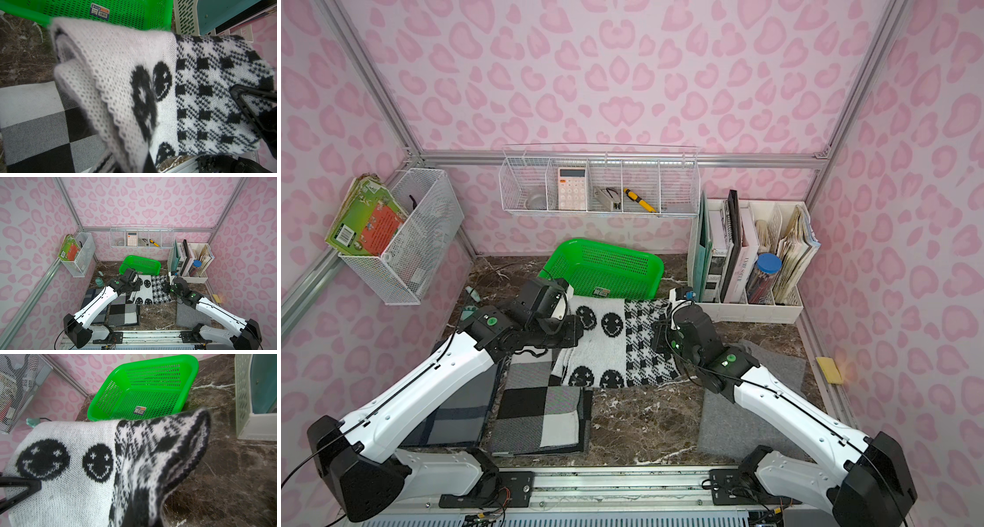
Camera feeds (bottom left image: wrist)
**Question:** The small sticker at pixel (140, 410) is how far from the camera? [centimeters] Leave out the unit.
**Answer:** 43.0

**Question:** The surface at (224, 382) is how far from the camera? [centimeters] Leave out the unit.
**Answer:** 31.4

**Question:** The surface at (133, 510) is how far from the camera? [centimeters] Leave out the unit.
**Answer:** 6.2

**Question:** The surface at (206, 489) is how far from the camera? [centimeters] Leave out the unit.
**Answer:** 24.5

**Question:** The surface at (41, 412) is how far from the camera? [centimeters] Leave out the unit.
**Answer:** 58.6

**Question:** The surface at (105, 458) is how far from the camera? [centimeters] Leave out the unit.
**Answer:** 17.0

